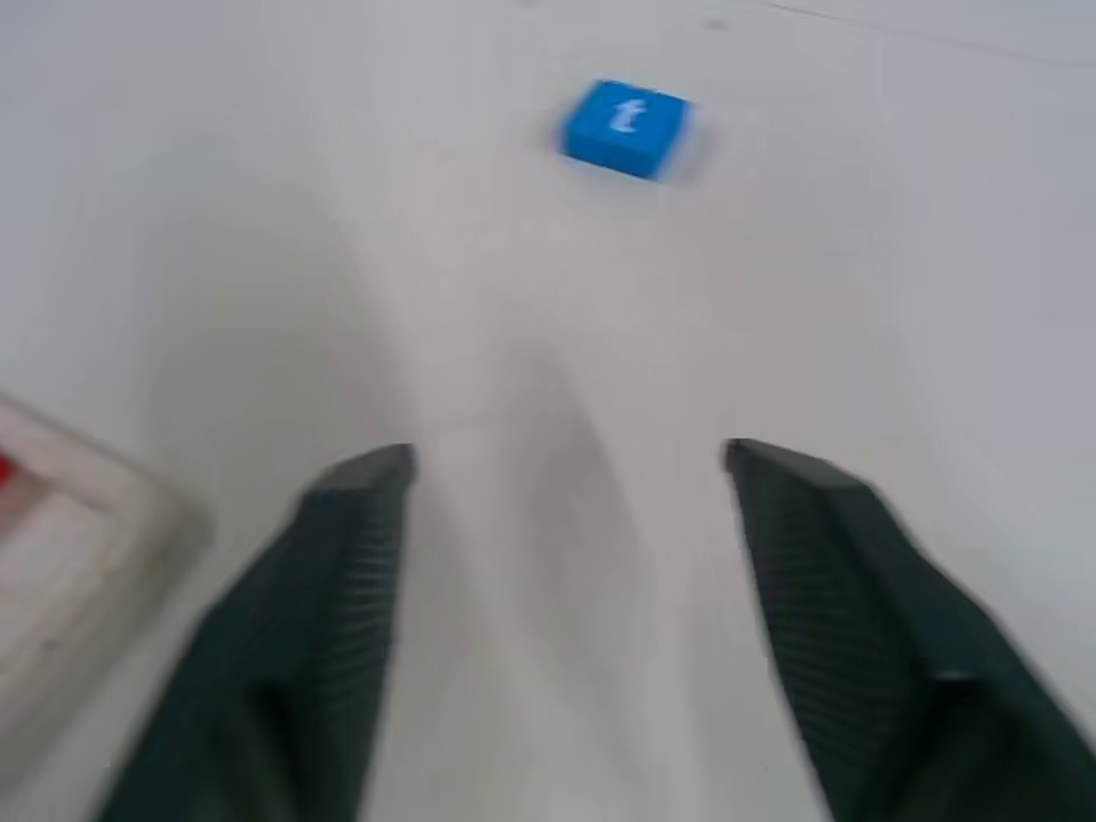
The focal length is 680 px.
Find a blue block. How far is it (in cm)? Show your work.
Position in the image: (625, 127)
Edge pixels: (573, 112), (674, 142)
Span in pixels = √((674 - 573)² + (142 - 112)²) = 105 px
Real span ≈ 3.1 cm
Distance = focal length × real span / span in pixels = 680 × 3.1 / 105 = 20.1 cm
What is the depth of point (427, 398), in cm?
15.7
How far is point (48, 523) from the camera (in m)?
0.128
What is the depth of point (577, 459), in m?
0.146
